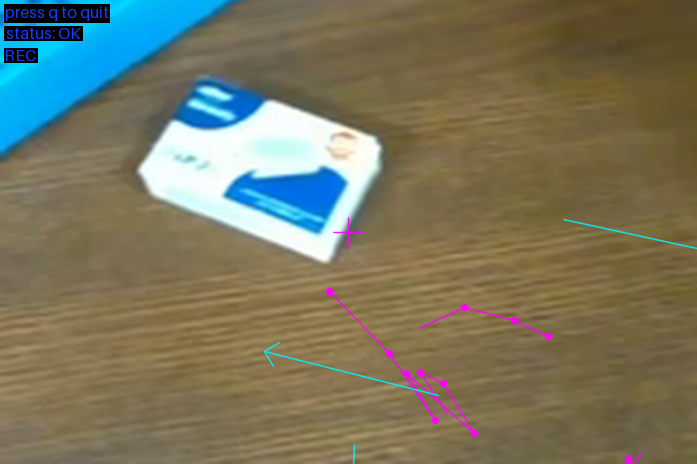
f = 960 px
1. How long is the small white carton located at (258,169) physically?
About 5 cm
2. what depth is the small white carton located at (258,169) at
About 23 cm
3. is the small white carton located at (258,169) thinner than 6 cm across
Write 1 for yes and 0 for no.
1
